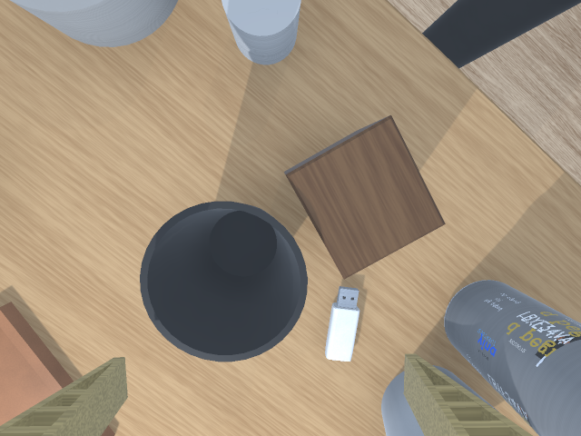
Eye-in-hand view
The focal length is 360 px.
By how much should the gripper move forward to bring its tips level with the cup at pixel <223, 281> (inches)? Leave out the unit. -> 3.2
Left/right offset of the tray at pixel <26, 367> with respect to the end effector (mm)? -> left by 159
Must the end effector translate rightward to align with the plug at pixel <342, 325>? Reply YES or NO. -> YES.
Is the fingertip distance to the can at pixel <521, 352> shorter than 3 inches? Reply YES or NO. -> NO.
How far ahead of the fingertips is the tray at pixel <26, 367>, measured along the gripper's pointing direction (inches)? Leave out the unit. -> 3.6
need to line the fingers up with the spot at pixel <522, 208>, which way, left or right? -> right
